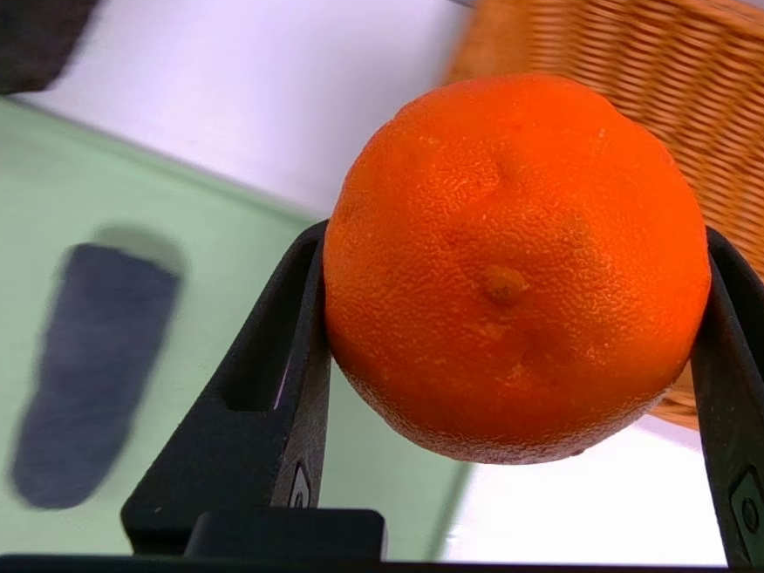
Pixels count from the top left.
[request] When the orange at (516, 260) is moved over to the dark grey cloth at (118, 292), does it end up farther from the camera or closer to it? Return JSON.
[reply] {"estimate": "farther"}
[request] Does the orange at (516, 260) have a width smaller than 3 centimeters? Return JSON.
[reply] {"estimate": false}
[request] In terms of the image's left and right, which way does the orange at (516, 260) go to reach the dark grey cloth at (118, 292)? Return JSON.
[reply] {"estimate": "left"}
